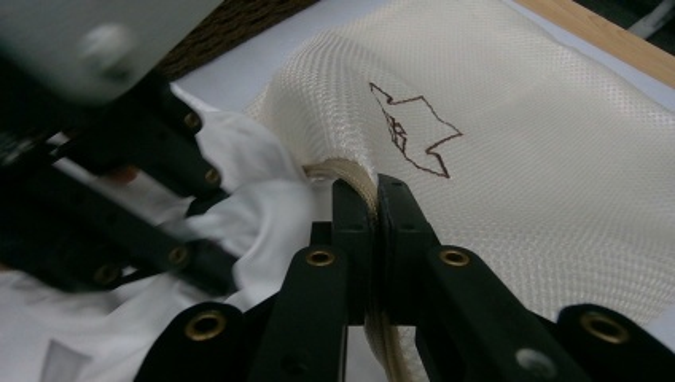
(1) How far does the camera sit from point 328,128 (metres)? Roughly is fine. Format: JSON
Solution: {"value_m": 0.13}
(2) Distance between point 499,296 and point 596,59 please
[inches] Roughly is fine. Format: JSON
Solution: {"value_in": 13}
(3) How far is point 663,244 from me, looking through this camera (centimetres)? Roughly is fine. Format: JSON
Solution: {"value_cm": 20}
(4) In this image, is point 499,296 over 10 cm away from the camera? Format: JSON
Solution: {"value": false}
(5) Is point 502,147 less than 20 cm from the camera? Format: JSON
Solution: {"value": false}
